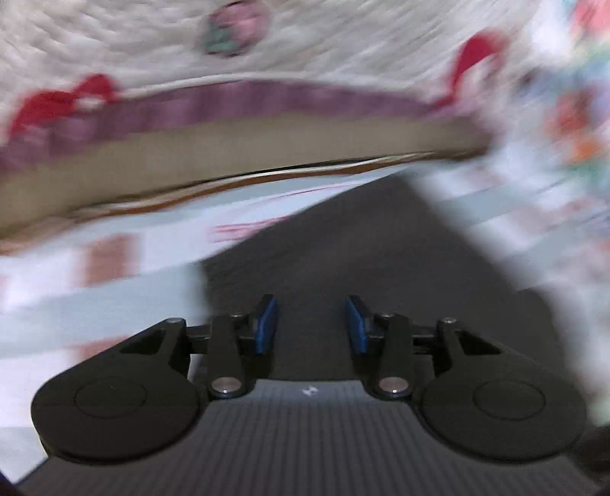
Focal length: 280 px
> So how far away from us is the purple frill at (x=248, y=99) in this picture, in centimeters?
30.6 cm
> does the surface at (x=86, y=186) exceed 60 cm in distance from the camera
No
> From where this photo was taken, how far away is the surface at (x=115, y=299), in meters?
0.219 m
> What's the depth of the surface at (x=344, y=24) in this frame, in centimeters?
28.4 cm
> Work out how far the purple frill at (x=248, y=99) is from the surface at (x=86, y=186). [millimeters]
232 mm
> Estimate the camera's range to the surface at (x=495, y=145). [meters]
0.556 m
